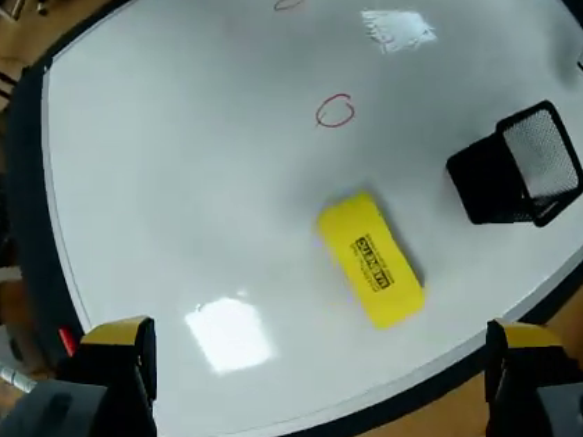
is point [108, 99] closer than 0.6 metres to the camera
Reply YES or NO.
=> YES
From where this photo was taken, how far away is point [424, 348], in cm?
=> 24.0 centimetres from the camera.
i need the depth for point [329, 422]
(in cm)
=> It's roughly 24.5 centimetres from the lens.
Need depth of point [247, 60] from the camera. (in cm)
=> It's 27.2 centimetres away.
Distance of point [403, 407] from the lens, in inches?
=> Depth: 9.5 inches.
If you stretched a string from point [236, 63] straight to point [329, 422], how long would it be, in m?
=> It comes to 0.383 metres.
